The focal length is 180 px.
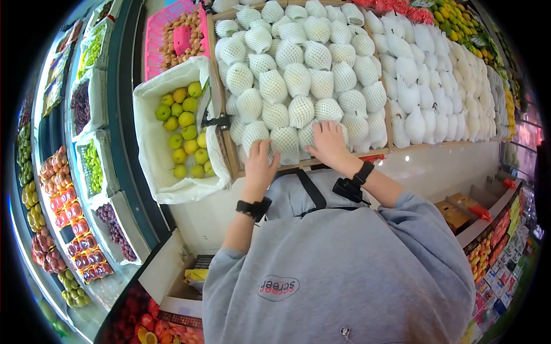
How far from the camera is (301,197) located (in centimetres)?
40.0

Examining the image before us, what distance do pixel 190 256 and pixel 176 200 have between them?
4.328 ft

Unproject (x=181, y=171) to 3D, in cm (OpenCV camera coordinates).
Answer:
(-42.1, -5.9, 67.5)

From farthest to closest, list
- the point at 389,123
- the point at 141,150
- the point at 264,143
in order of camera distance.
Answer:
1. the point at 389,123
2. the point at 141,150
3. the point at 264,143

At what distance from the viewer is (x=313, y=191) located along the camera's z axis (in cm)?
39.3

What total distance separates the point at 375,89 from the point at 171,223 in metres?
1.66

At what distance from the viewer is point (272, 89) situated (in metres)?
0.41

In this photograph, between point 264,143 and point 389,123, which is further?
point 389,123

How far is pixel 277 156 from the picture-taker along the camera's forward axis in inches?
17.45

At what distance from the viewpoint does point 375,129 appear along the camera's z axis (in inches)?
18.19

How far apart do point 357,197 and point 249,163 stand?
26.7cm

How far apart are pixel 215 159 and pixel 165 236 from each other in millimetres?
1147

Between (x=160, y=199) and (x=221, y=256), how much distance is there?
1.177 ft

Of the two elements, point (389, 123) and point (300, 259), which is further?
point (389, 123)

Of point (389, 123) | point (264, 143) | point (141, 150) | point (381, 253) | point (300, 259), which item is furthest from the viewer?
point (389, 123)

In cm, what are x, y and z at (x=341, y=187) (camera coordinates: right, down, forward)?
(13.5, 0.4, 36.7)

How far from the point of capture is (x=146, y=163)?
0.49 meters

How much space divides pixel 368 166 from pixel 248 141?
1.022ft

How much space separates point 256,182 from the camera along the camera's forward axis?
40.6cm

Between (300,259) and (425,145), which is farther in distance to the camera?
(425,145)

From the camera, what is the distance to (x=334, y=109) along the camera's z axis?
424 mm

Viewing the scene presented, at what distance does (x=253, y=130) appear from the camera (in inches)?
18.05

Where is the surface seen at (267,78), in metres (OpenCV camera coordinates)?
(-0.032, -0.285, 0.407)
